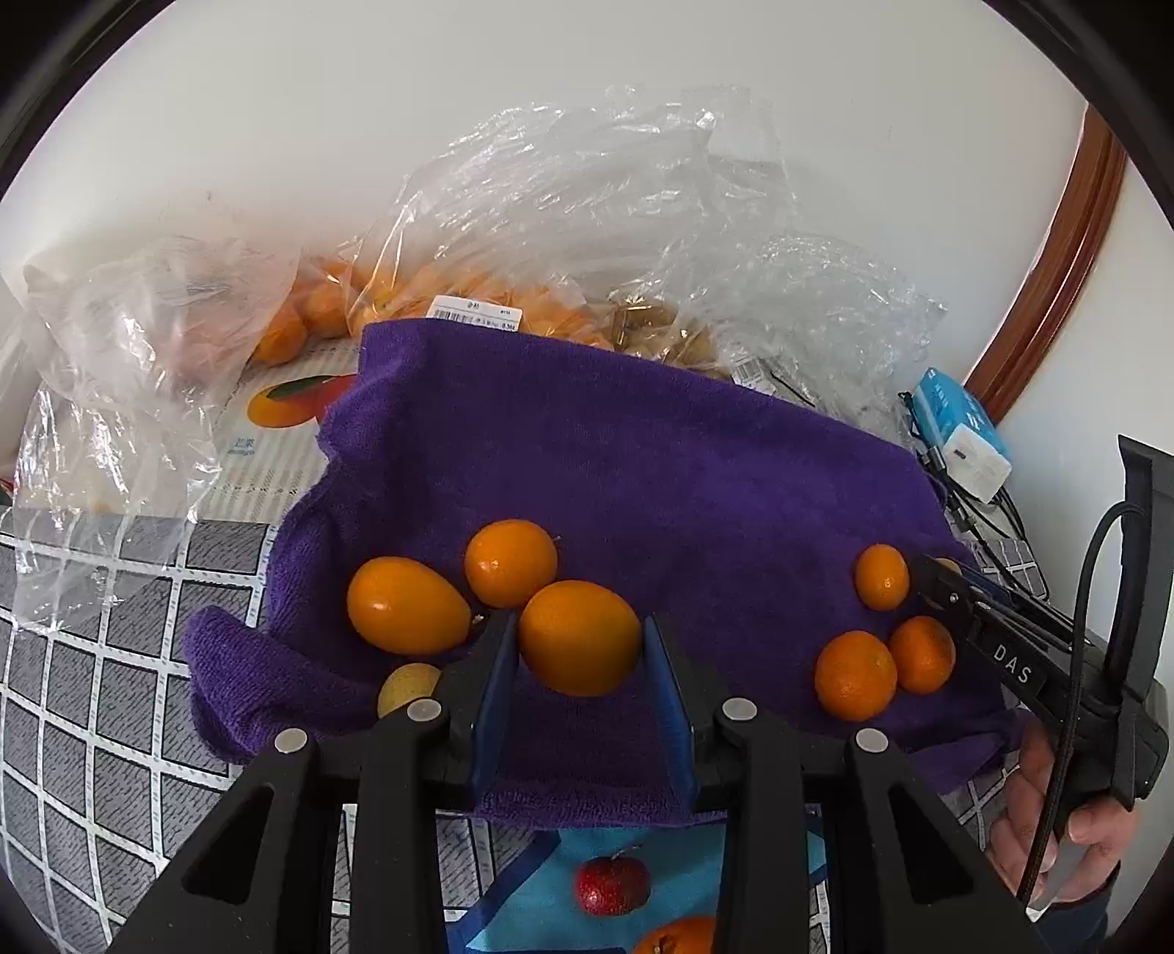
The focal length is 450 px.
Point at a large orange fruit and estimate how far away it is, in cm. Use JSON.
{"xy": [580, 637], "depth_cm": 10.7}
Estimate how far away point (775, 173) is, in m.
0.25
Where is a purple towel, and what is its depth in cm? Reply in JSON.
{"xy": [661, 470], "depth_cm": 22.7}
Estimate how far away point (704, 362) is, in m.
0.25
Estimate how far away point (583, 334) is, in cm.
24.8
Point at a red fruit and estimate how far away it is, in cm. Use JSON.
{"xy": [613, 885], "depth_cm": 9.8}
